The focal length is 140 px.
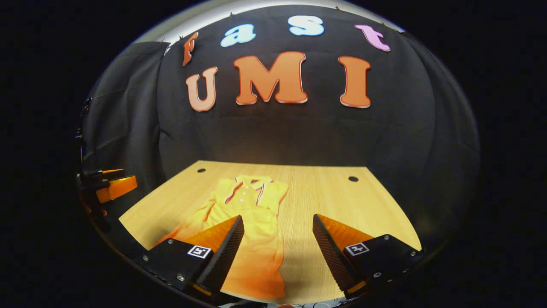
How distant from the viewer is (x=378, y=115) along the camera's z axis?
53.1 cm

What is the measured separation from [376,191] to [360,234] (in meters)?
0.528

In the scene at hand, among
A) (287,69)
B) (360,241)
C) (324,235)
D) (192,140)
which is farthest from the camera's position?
(192,140)

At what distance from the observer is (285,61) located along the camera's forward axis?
501 millimetres

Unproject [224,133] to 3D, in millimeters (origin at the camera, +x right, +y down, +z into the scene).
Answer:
(-287, -160, 750)

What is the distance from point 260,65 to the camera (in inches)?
20.92

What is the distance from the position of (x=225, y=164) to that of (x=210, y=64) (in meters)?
0.711

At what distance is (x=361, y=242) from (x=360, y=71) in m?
0.755

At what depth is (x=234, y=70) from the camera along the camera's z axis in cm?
56.4

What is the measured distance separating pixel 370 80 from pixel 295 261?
85.3 centimetres

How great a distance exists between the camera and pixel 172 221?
31.1cm

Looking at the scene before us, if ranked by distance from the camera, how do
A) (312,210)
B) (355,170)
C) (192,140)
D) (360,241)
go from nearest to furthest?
1. (360,241)
2. (312,210)
3. (355,170)
4. (192,140)

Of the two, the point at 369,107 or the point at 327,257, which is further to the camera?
the point at 369,107

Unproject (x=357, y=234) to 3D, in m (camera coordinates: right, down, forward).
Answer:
(0.070, 0.074, 0.083)

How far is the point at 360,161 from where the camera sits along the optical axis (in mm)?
675

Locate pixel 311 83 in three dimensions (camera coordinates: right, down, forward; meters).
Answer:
(0.173, -0.390, 0.538)

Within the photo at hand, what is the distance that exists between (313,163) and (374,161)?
376 mm

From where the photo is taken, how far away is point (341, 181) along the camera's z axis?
1.896 feet

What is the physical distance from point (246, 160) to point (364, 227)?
0.710 m

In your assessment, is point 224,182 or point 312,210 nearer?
point 312,210

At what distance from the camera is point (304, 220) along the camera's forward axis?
0.367 metres

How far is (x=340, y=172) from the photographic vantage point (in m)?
0.658

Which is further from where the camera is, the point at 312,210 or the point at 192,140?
the point at 192,140
